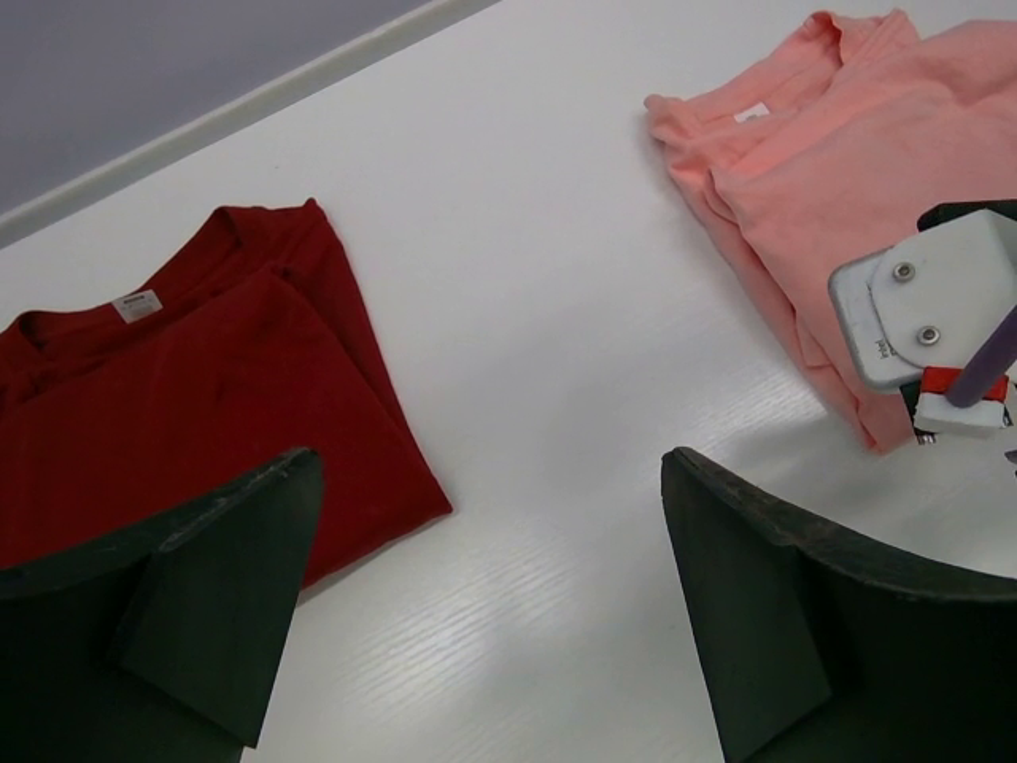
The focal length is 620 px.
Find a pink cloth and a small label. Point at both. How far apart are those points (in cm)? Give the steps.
Pink cloth: at (887, 126), depth ≈ 39.1 cm
Small label: at (135, 305), depth ≈ 40.8 cm
Gap across the image ≈ 50.1 cm
Depth gap = 40.8 − 39.1 = 1.7 cm
Distance = √(gap across the image² + depth gap²) = √(50.1² + 1.7²) = 50.1 cm
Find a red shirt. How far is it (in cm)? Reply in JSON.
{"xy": [129, 417], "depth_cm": 37.2}
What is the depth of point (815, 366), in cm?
36.3
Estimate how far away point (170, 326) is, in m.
0.388
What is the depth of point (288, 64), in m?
0.498
